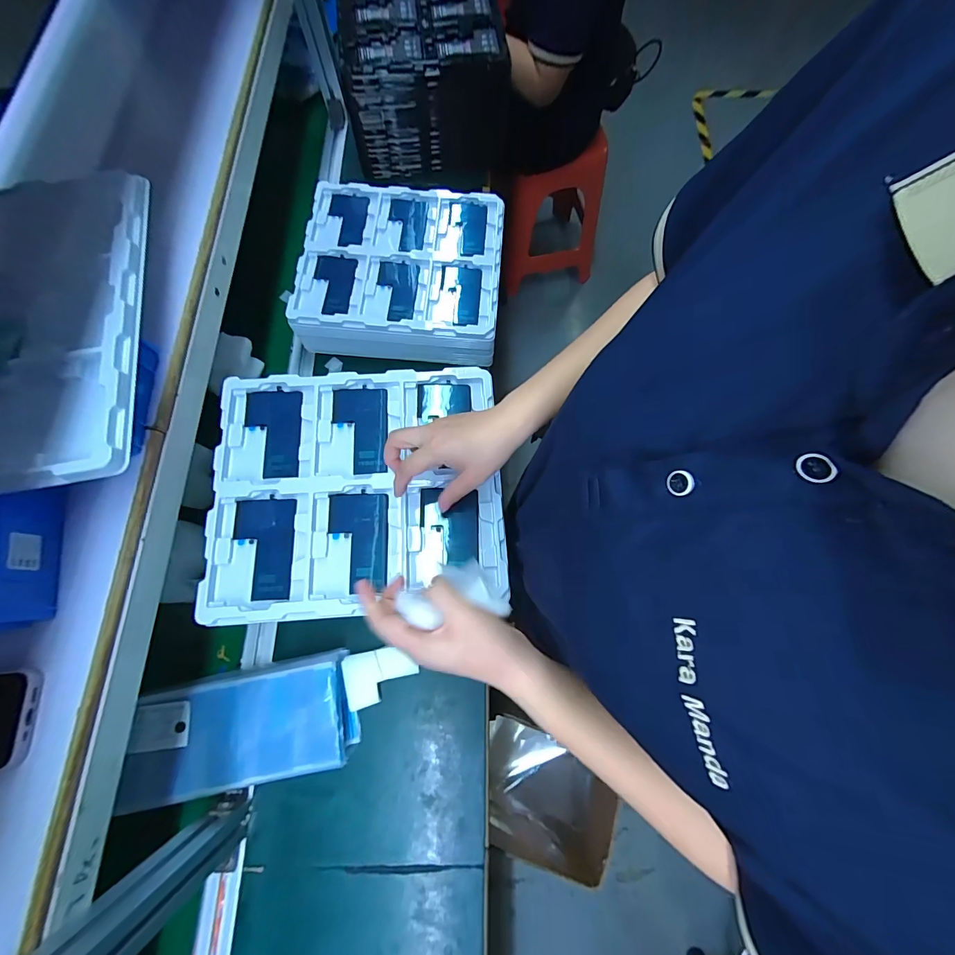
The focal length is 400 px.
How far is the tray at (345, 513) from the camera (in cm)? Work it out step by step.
Edge pixels: (205, 523), (504, 523)
Physical size ~ 34.1 cm
Size in pixels = 504 - 205 = 299 px
Depth = focal length * physical size / size in pixels = 400 * 34.1 / 299 = 45.6 cm
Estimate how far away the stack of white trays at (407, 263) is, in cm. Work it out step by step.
Edge pixels: (295, 274), (499, 274)
Physical size ~ 35.3 cm
Size in pixels = 499 - 295 = 204 px
Depth = focal length * physical size / size in pixels = 400 * 35.3 / 204 = 69.2 cm
